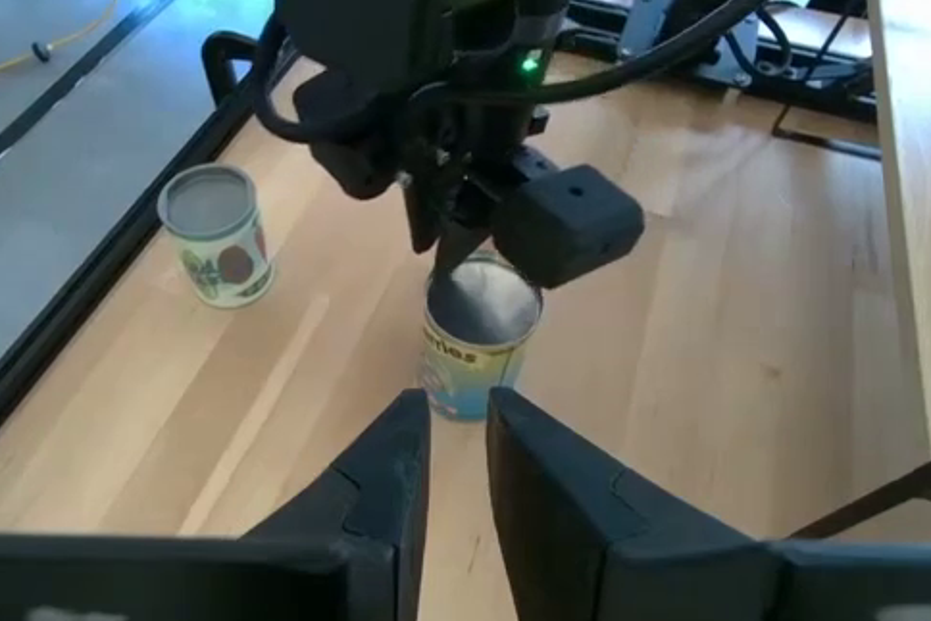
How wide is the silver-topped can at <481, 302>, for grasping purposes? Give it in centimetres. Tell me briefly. Maybe 5.7 centimeters.
